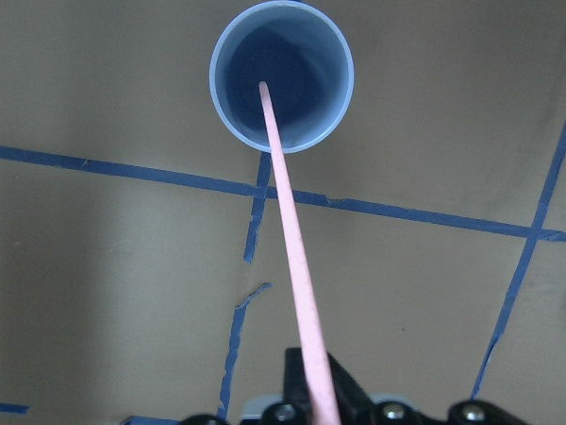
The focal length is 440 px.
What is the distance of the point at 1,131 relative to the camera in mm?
330

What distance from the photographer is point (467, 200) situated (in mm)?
371

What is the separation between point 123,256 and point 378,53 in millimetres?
260

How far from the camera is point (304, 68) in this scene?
0.327 meters

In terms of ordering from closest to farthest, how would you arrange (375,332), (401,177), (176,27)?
(176,27) < (401,177) < (375,332)

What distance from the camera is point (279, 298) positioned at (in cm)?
38.4

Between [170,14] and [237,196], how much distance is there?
0.143m

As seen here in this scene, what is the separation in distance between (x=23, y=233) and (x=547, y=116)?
435mm

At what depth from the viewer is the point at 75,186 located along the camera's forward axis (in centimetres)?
34.5

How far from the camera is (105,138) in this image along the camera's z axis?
33.7cm

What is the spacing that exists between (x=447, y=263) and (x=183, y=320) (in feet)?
0.778

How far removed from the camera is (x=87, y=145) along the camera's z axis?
338mm

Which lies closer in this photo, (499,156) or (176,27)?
(176,27)

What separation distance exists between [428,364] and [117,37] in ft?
1.263

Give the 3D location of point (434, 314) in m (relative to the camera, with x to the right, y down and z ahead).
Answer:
(0.138, 0.093, 0.399)

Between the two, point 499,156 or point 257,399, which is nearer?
point 499,156

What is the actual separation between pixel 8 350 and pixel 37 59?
0.815ft

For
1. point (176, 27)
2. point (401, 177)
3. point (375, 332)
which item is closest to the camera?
point (176, 27)

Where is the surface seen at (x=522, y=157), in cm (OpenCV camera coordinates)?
(19.8, -4.6, 36.4)

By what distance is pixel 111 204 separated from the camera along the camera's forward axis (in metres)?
0.351

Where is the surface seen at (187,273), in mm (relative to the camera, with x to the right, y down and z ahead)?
(-81, 52, 372)

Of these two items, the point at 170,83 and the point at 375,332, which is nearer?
the point at 170,83

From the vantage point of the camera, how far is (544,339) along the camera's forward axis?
415 millimetres
